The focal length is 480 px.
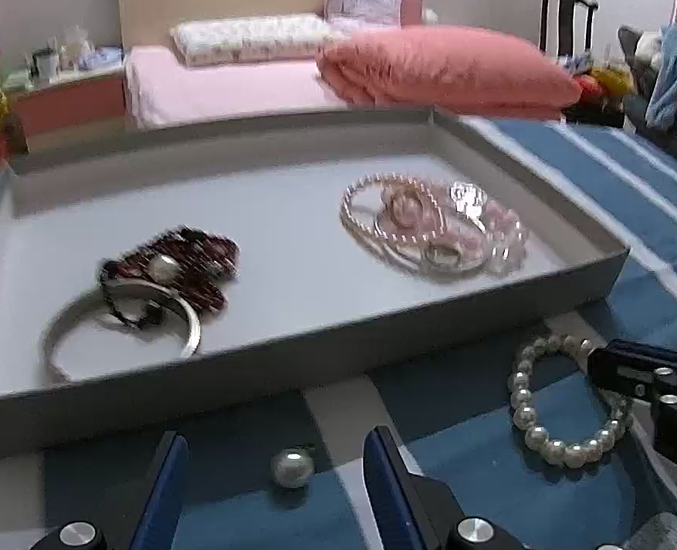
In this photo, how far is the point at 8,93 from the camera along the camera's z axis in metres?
1.486

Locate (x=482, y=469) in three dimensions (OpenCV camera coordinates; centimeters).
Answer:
(5.5, 7.0, 16.0)

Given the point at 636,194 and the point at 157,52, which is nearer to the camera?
the point at 636,194

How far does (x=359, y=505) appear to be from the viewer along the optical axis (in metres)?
0.145

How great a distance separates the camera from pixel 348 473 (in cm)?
15.4

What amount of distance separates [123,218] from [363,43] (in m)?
1.243

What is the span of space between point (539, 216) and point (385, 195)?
105 millimetres

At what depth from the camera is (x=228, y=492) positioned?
0.468 ft

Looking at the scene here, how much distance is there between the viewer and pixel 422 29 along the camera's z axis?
1.358 meters

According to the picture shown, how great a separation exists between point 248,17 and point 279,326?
214.4cm

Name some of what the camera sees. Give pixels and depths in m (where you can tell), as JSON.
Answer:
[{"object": "pearl bracelet", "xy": [550, 429]}, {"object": "single loose pearl", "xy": [292, 466], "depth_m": 0.144}]

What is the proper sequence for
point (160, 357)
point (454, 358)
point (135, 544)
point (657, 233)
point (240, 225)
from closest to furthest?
point (135, 544) → point (160, 357) → point (454, 358) → point (240, 225) → point (657, 233)

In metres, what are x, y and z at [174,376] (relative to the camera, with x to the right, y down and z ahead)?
(-0.051, 0.032, 0.142)

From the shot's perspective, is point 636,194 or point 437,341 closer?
point 437,341

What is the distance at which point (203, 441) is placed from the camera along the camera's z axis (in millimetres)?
157

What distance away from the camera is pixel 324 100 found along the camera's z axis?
54.66 inches

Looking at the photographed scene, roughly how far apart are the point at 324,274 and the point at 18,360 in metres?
0.151

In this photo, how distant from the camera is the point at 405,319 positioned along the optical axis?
0.174 meters
